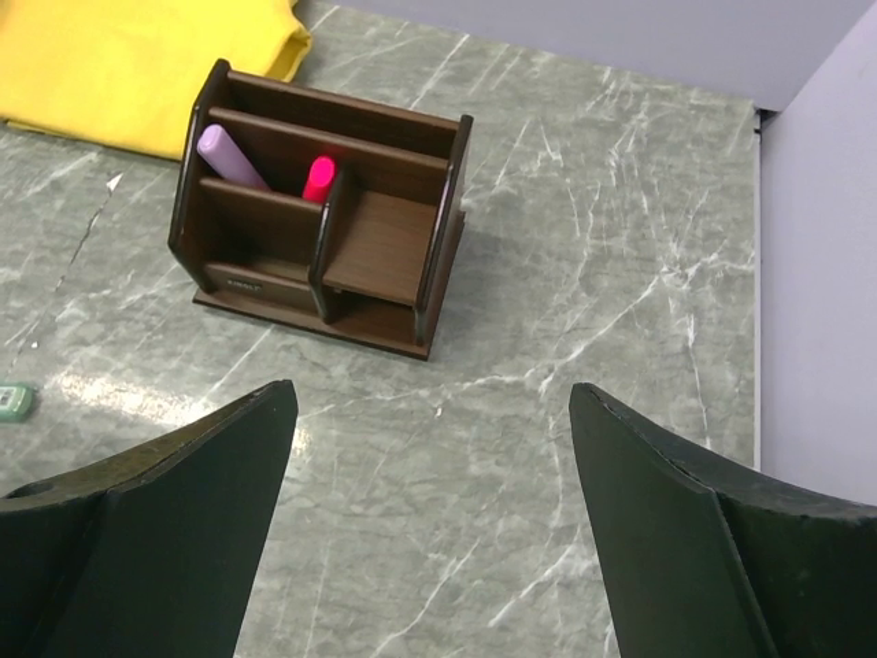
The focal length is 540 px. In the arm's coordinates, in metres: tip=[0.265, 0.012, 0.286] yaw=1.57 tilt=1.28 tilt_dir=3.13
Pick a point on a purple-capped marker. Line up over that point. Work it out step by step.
Purple-capped marker: at (217, 150)
Where the gripper would land: (423, 497)
Offset right in the picture: about -0.145 m
Offset up in the picture: about 0.209 m
Picture right, in the arm's axes = (cos(yaw), sin(yaw)) = (cos(1.57), sin(1.57)) = (0.001, 1.000)
Picture up, in the arm's axes = (-sin(yaw), cos(yaw)) = (-1.000, 0.001)
Move = offset right * picture right + offset up * picture up = -0.145 * (0.001, 1.000) + 0.209 * (-1.000, 0.001) = (-0.209, -0.145) m
Goal = tip + move = (0.265, 0.012) + (-0.209, -0.145) = (0.056, -0.133) m
Length of the move = sqrt((-0.209)^2 + (-0.145)^2) = 0.254 m
Lined up to begin with (within 0.02 m)? 0.254 >= 0.02, so no
